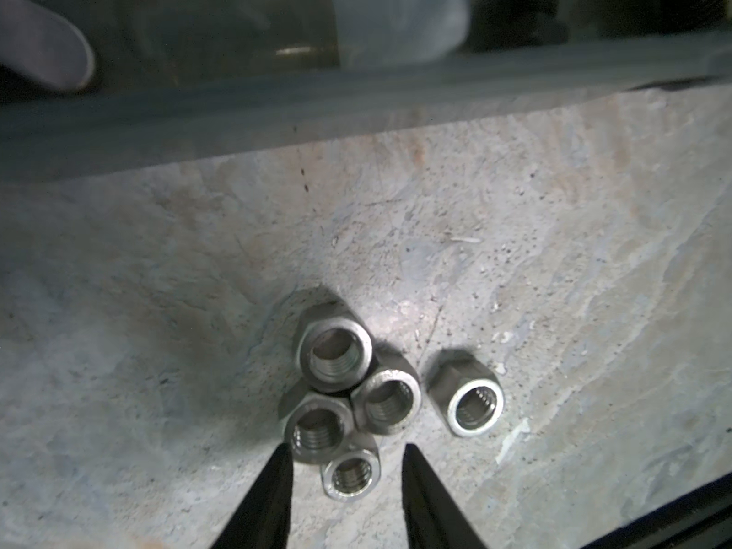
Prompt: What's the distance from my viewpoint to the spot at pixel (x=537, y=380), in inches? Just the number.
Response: 5

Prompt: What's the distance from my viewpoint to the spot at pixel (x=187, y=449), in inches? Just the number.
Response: 4

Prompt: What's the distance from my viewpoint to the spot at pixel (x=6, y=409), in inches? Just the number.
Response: 3

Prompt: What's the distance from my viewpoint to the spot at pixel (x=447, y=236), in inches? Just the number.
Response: 4

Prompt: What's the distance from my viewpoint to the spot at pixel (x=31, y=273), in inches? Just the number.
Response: 3

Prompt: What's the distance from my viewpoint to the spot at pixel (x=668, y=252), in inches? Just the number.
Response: 5

